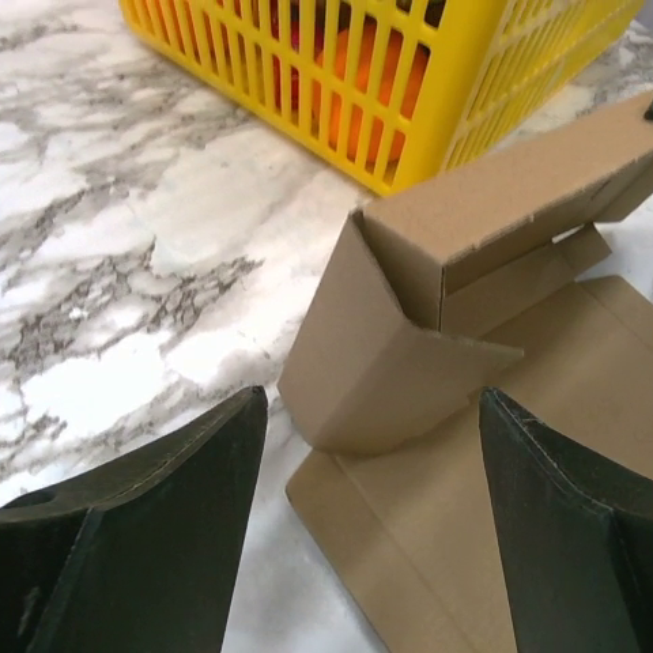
- If the robot was trying to centre the yellow basket at (442,75), did its aim overshoot to the left?
- Yes
- Rotate the picture 90 degrees clockwise: which edge, top or bottom, is the yellow basket at (442,75) now closer to?
- Bottom
